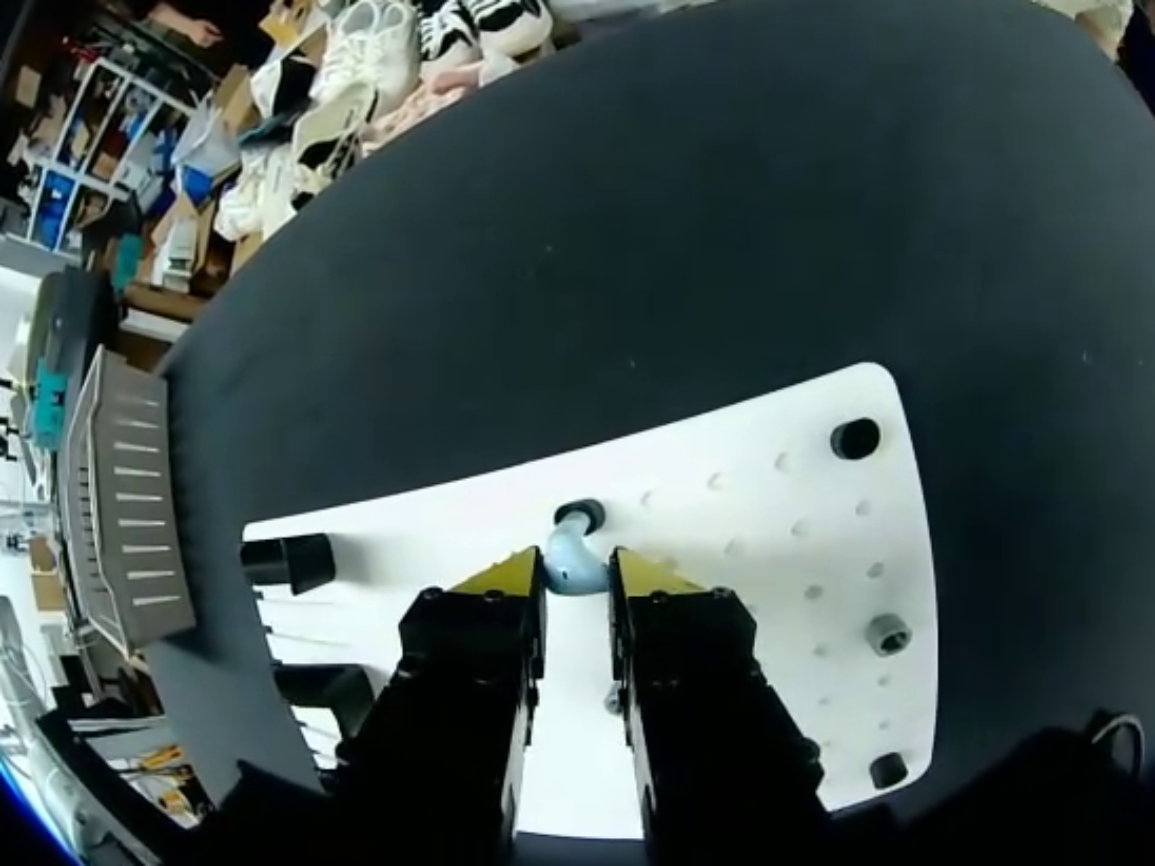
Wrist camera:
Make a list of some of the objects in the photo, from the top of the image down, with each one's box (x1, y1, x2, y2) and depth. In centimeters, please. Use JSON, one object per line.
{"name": "white sneaker", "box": [291, 80, 377, 209], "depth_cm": 44.9}
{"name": "white perforated board", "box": [244, 365, 938, 837], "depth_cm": 10.9}

